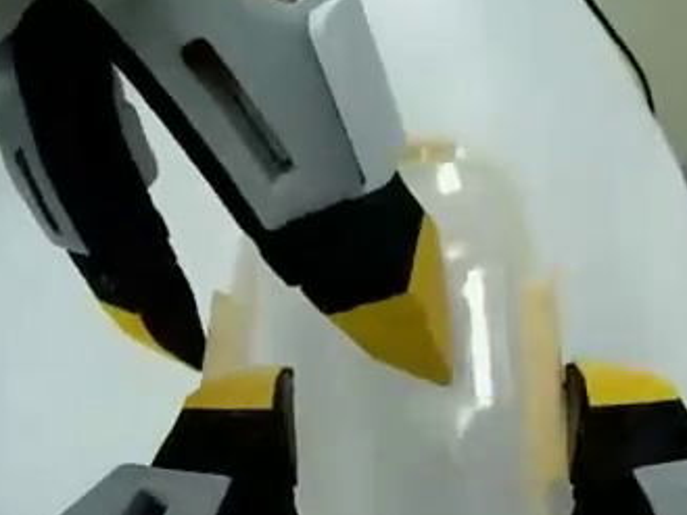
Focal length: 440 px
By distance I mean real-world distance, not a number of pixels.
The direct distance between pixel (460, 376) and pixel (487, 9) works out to 25.8 cm.
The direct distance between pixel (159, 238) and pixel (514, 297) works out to 15.4 cm.
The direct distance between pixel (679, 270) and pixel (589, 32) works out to 17.9 cm.
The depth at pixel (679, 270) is 17.0 cm.
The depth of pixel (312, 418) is 21.0 cm.
